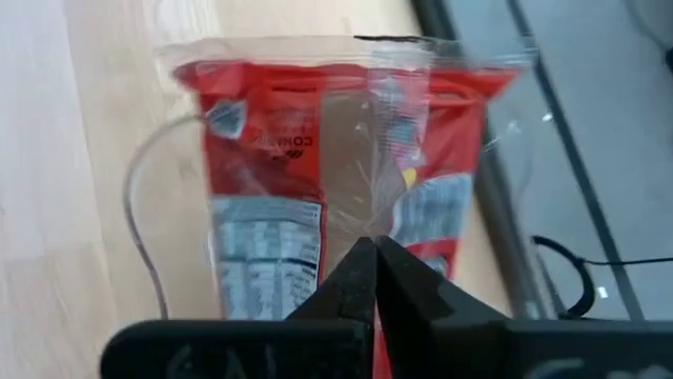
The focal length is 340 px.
### Which has more distance from the camera: the red popcorn bag located at [314, 158] or the spot at pixel [647, 21]?
The spot at pixel [647, 21].

### Camera distance of the spot at pixel [276, 248]?
0.126 meters.

### Work out which of the spot at pixel [208, 102] and the spot at pixel [38, 323] is closer to the camera.
The spot at pixel [208, 102].

### how far away is the spot at pixel [116, 320] from the camera in this shot
0.186 meters.

### Quick one: depth of the spot at pixel [176, 279]?
0.198 meters.

### From where this photo was taken, how far away is the spot at pixel [177, 311]?
0.194 meters.

